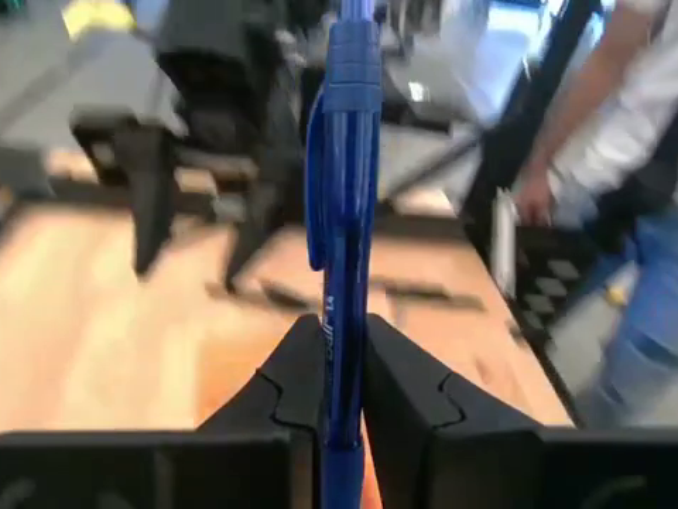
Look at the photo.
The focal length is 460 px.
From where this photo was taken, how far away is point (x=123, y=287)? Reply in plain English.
The camera is separated from point (x=123, y=287) by 22.3 in.
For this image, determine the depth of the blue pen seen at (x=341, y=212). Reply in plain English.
The z-distance from the camera to the blue pen seen at (x=341, y=212) is 3.6 in.
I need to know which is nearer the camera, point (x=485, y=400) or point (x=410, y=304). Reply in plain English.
In this photo, of point (x=485, y=400) and point (x=410, y=304), the one closer to the camera is point (x=485, y=400).
